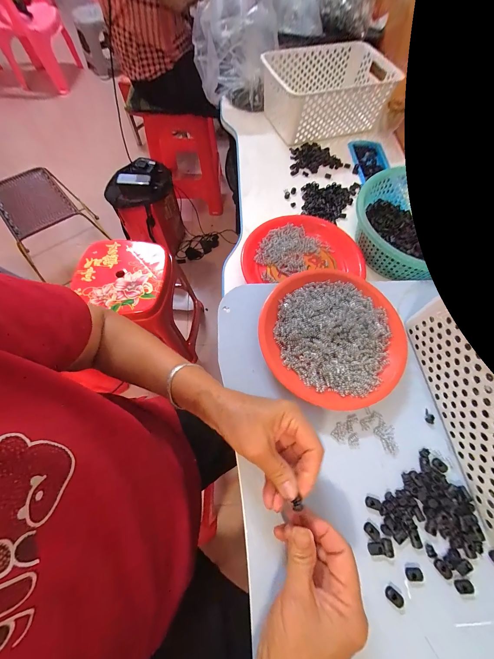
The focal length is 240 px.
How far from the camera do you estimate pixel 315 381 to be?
315mm

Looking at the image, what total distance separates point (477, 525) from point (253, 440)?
279 mm

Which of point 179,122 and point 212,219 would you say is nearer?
point 179,122

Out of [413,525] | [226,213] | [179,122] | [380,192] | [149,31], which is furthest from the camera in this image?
[226,213]

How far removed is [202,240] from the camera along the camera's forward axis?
1245 mm

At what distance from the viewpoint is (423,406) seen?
0.321m

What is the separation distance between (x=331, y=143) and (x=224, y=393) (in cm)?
69.9

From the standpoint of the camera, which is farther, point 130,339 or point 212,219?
point 212,219

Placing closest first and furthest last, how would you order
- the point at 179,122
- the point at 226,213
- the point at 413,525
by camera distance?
the point at 413,525 → the point at 179,122 → the point at 226,213

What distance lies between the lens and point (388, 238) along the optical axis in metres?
0.462

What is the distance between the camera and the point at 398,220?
0.480 metres

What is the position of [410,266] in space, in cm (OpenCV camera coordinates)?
(27.1, -10.4, 40.2)

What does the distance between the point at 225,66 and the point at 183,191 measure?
2.285 ft

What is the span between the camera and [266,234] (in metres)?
0.487

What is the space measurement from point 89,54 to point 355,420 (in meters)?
2.231

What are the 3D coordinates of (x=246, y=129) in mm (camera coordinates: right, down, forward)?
(-1, -528, 641)

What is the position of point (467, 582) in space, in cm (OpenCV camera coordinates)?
(23.1, 26.5, 25.5)

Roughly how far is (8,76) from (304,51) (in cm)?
211.9

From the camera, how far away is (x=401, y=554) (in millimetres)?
265

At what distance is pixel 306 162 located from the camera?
589 mm

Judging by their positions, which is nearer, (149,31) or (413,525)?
(413,525)

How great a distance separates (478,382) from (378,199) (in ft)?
1.314

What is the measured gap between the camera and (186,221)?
1.367 m
